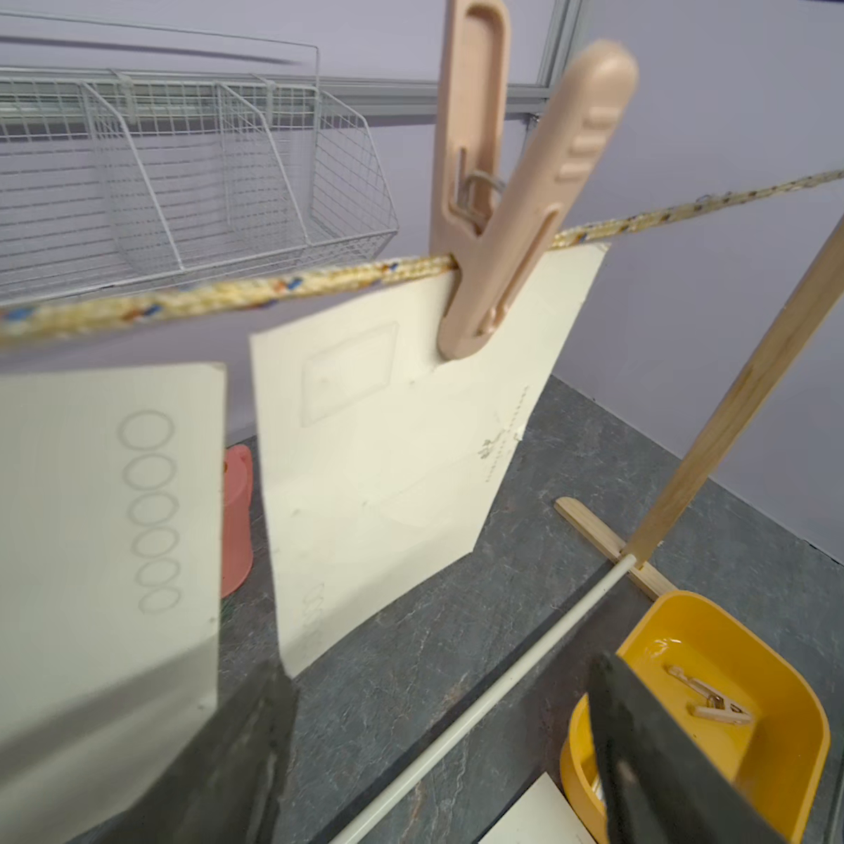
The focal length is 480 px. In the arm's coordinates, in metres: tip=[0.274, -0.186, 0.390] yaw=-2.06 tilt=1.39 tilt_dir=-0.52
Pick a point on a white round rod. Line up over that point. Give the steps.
White round rod: at (484, 705)
Where the gripper would land: below the picture
Offset right in the picture ≈ 0.094 m
Offset up in the picture ≈ 0.149 m
Picture right, in the arm's axes = (cos(yaw), sin(yaw)) = (cos(-2.06), sin(-2.06)) = (-0.470, -0.883)
Picture up, in the arm's axes = (-sin(yaw), cos(yaw)) = (0.883, -0.470)
Move = offset right · picture right + offset up · picture up = 0.094 · (-0.470, -0.883) + 0.149 · (0.883, -0.470) = (0.087, -0.153) m
New position = tip + move = (0.274, -0.186) + (0.087, -0.153) = (0.361, -0.339) m
Length of the move = √(0.087² + (-0.153)²) = 0.176 m
Lined up before the move (within 0.02 m)? 0.176 ≥ 0.02, so no
